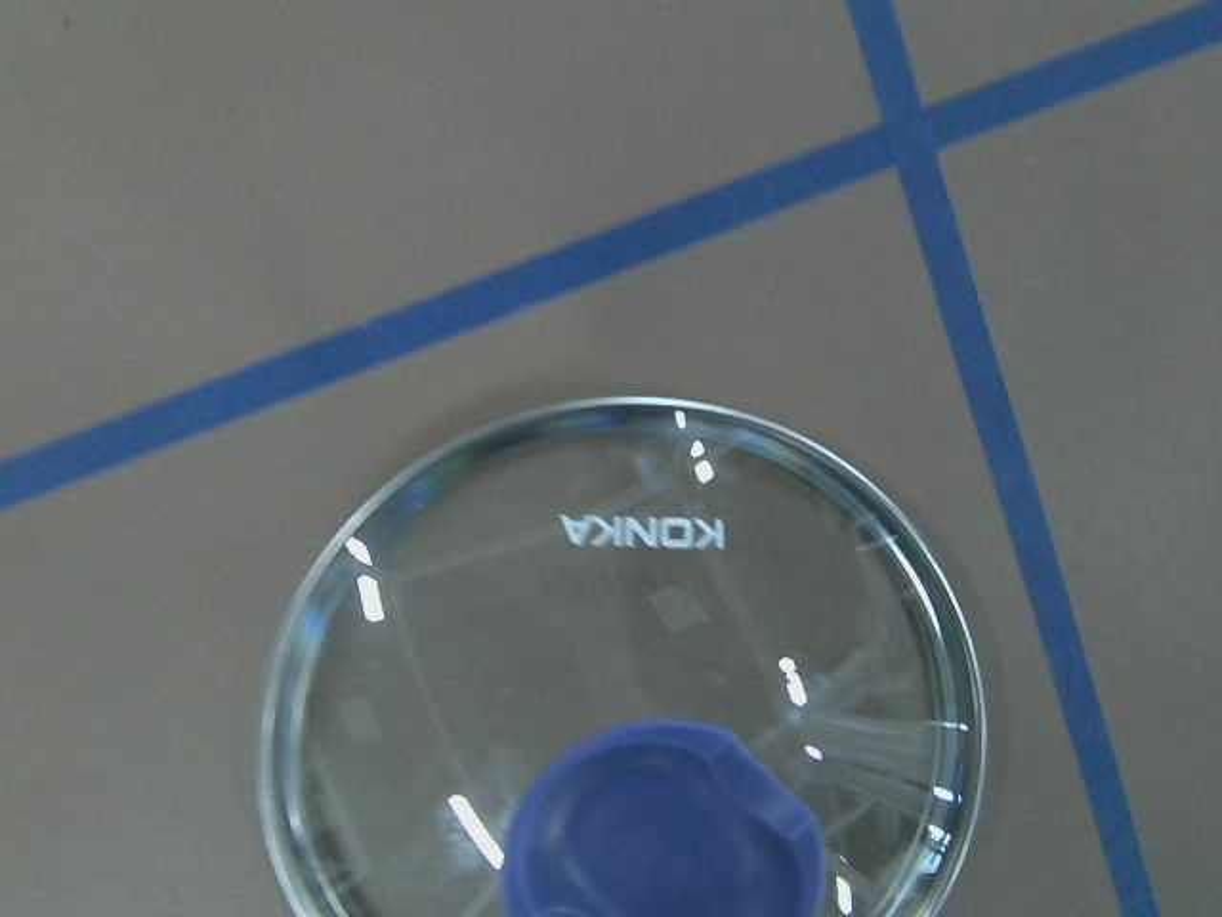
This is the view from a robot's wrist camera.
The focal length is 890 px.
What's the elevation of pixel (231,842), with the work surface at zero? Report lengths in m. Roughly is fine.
Pixel (231,842) is 0.00 m above the work surface.
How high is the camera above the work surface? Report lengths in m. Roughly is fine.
The lens's height over the work surface is 0.21 m.
